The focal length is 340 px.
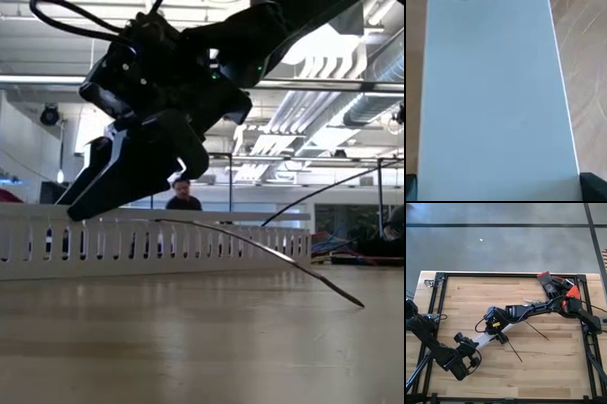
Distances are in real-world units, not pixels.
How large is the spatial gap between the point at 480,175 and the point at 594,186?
0.032 metres

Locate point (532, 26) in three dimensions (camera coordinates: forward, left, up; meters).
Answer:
(0.134, -0.009, 0.027)

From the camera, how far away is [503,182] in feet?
0.317

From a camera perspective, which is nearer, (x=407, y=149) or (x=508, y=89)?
(x=508, y=89)

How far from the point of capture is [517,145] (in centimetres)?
10.4

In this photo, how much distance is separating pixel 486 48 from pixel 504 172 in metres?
0.048

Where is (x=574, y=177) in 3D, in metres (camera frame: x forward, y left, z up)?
(0.101, -0.020, -0.022)

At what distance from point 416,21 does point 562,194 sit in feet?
0.467

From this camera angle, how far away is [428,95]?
0.111 m

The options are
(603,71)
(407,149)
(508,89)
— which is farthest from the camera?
(603,71)

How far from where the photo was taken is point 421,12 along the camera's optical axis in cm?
20.3

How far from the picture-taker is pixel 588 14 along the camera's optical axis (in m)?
0.224

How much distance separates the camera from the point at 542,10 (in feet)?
0.456

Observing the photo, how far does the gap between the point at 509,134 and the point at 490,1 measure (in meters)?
0.059

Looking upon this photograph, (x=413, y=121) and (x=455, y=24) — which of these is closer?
(x=455, y=24)

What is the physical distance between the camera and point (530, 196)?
0.313ft

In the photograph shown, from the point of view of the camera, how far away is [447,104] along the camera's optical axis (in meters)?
0.110

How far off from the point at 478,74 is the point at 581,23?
12.0cm

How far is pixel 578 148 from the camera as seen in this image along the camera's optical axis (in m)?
0.175

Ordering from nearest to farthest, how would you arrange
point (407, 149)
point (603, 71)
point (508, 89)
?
point (508, 89), point (407, 149), point (603, 71)

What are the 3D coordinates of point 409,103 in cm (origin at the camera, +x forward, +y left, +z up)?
(17.2, 5.0, -0.1)

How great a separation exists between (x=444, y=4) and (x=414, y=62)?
0.058 meters
